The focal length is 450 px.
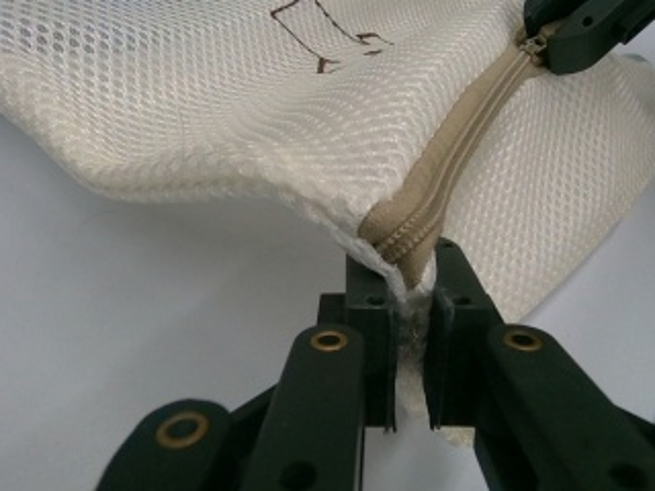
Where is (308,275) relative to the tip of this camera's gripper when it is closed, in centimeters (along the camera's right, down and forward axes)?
(-2.3, 0.2, 3.4)

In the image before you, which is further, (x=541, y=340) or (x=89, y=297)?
(x=89, y=297)

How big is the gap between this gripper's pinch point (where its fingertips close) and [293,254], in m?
0.048

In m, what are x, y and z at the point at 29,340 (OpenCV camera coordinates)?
(-0.081, 0.026, 0.125)

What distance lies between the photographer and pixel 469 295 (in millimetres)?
76

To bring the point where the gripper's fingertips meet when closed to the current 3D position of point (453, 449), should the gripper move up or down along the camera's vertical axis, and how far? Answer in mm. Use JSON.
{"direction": "down", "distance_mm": 43}

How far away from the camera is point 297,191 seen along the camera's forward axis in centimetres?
8.4

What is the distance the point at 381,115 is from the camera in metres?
0.097

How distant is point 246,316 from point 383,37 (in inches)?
6.71

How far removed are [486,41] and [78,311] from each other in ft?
0.488

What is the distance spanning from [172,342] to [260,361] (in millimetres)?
26

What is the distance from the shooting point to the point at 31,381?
11.9 cm

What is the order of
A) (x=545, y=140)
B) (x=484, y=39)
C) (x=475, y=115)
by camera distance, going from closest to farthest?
(x=475, y=115), (x=484, y=39), (x=545, y=140)

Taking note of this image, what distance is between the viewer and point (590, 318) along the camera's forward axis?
0.165 meters

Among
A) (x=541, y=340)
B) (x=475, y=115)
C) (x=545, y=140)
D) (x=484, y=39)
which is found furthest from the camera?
(x=545, y=140)

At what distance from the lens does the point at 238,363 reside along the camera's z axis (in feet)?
0.422

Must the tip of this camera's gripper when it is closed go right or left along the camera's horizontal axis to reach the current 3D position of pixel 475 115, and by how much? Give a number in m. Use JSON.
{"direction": "right", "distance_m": 0.024}

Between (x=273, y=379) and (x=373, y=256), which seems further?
(x=273, y=379)

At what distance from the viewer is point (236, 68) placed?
0.185m

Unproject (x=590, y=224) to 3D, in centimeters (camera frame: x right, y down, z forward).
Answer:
(10.4, -0.9, 16.9)

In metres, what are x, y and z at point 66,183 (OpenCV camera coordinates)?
(-0.089, -0.021, 0.158)

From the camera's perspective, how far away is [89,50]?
0.142 m

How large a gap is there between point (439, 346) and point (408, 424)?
0.042 m

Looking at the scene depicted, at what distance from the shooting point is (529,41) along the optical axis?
15.1 cm

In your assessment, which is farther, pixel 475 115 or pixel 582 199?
pixel 582 199

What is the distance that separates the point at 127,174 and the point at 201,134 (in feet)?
0.175
